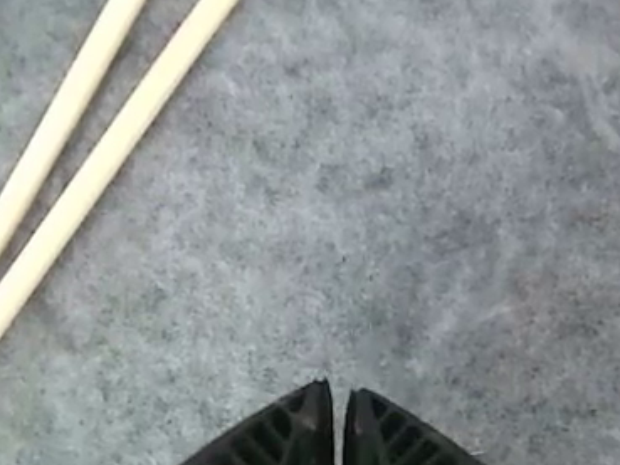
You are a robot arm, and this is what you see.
distance camera to the point at (167, 316): 156 mm.
Euclidean the point at (29, 282)–the point at (145, 108): 41 mm.
the point at (29, 282) depth (from camera): 153 mm.
the point at (167, 316) to the point at (444, 257) dist: 57 mm.
